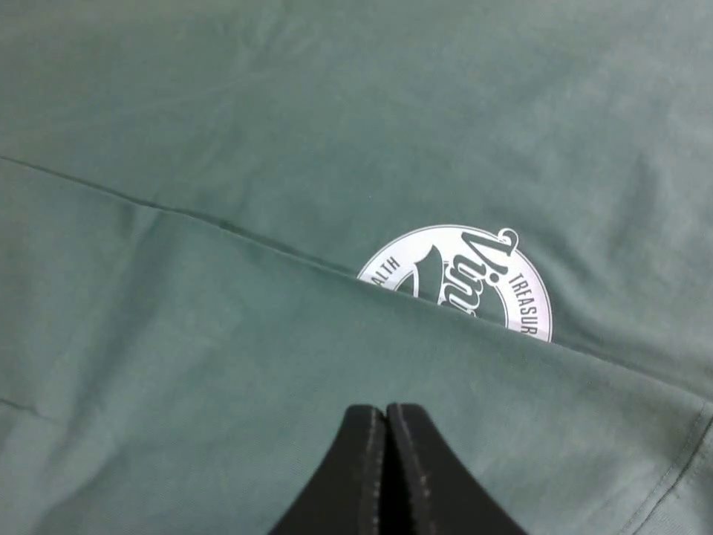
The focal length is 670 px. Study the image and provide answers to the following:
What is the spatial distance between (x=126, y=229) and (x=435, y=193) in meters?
0.145

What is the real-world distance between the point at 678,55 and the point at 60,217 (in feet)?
0.958

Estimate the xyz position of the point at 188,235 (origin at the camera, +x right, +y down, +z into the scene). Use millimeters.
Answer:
(-77, -15, 309)

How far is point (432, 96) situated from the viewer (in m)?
0.310

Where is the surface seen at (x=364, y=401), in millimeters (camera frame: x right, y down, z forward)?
(3, 52, 262)

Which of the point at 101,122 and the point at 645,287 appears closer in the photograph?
the point at 645,287

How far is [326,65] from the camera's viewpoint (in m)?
0.330

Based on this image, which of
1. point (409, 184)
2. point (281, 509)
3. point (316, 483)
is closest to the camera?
point (316, 483)

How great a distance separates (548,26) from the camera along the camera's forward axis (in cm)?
31.2

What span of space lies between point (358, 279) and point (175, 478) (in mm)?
106

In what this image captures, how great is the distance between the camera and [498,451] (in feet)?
0.798

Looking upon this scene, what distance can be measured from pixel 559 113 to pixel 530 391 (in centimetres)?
12.3

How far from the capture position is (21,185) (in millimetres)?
343

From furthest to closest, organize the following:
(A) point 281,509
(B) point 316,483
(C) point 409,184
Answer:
(C) point 409,184
(A) point 281,509
(B) point 316,483

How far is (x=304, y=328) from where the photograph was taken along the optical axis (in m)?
0.279

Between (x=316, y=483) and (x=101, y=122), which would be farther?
(x=101, y=122)

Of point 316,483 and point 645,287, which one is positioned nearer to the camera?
point 316,483

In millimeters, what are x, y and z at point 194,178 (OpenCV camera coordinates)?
(-77, -42, 321)

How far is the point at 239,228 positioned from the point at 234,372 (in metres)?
0.067

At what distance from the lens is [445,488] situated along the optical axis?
8.6 cm

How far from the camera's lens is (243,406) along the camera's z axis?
10.62 inches

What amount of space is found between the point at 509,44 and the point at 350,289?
0.137 m

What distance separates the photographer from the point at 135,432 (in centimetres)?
27.4
